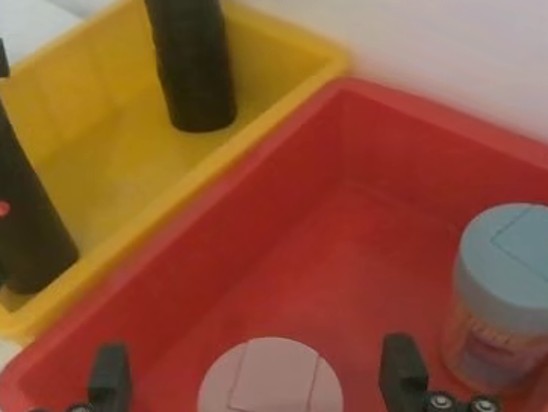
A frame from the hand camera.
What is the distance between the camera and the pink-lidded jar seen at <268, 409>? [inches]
7.6 in.
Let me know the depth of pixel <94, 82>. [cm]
41.5 cm.
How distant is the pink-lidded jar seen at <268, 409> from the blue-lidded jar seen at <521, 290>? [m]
0.100 m.
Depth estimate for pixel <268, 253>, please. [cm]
33.7 cm.
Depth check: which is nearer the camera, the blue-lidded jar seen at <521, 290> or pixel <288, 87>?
The blue-lidded jar seen at <521, 290>.
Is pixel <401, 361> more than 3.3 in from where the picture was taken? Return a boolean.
True
